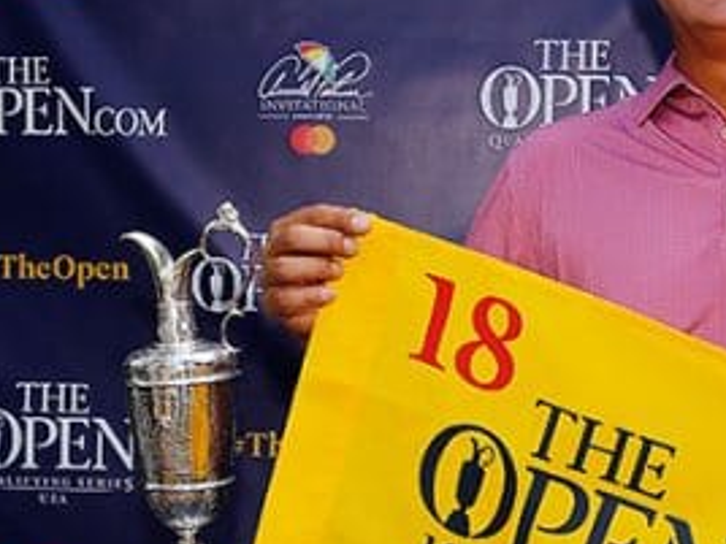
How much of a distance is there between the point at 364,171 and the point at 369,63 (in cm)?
21

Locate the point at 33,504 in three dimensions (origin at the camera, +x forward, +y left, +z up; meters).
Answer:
(3.11, 0.64, -0.46)

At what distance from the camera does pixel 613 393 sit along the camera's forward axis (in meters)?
1.59

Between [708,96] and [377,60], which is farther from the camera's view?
[377,60]

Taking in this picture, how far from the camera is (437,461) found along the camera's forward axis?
166 cm

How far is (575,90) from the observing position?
2.90 metres

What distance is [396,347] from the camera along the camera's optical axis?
168 centimetres

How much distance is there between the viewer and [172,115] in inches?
119

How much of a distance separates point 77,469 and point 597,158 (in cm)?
161

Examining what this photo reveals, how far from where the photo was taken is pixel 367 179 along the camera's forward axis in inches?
118

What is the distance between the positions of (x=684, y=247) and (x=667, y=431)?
0.25 metres

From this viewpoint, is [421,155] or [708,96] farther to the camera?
[421,155]

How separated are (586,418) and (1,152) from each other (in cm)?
179

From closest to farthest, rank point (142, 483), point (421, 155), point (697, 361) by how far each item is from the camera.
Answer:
point (697, 361) → point (142, 483) → point (421, 155)

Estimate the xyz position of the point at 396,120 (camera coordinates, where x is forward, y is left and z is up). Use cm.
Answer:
(296, -7, 29)

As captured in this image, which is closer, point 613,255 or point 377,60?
point 613,255

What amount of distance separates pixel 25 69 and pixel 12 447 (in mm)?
738

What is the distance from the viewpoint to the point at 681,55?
1806 millimetres

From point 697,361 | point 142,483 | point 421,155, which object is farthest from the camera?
point 421,155

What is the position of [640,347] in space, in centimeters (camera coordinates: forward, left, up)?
(157, -29, -8)

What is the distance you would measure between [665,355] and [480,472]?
24cm

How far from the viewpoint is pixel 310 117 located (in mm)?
2985

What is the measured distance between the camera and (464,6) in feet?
9.60
